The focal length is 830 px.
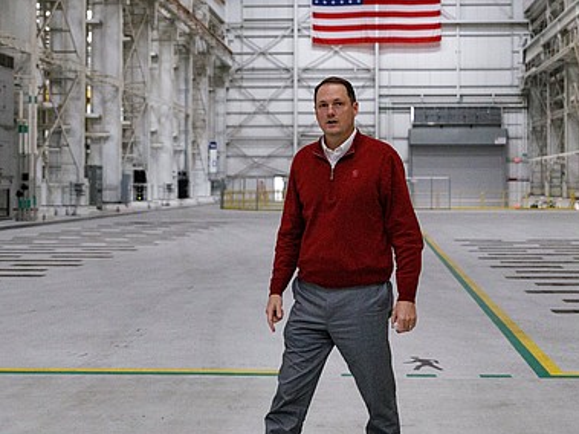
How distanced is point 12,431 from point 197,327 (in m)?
3.30

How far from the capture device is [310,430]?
4.63 metres

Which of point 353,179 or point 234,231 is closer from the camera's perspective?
point 353,179

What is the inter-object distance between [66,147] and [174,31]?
1287 centimetres

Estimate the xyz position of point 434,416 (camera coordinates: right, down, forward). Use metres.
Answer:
(0.85, 1.15, 4.85)

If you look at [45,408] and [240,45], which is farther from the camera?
[240,45]

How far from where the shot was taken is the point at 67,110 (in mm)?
30160

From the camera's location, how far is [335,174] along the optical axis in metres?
3.44

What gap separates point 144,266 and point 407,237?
408 inches

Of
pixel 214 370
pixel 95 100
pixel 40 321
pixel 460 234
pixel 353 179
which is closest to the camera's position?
pixel 353 179

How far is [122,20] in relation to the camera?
34.4 meters

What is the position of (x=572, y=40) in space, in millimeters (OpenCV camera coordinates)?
(13786, -8591, 39162)

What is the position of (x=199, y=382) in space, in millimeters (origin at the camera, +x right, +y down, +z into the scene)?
(-596, 1107, 5745)

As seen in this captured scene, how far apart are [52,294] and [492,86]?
1761 inches

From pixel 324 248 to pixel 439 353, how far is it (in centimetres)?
352

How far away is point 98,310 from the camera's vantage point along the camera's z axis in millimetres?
8959

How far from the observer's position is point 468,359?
20.8 feet

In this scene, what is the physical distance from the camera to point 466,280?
37.1 ft

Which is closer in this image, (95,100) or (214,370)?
(214,370)

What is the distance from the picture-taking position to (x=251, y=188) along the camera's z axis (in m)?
53.7

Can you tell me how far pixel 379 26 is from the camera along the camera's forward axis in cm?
4902

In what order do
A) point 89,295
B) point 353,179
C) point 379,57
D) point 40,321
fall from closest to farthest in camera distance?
point 353,179 < point 40,321 < point 89,295 < point 379,57

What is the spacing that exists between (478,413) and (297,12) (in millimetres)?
48759
